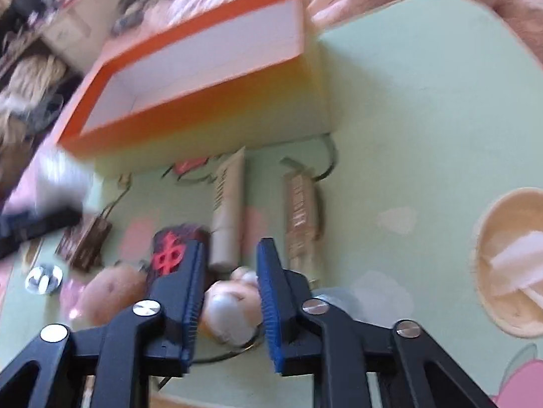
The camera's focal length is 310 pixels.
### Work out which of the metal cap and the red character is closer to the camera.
The red character

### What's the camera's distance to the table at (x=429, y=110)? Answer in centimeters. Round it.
17 cm

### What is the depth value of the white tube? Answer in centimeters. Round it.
19 cm

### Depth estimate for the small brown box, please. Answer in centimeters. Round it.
24 cm

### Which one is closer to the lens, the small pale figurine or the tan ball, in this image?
The small pale figurine

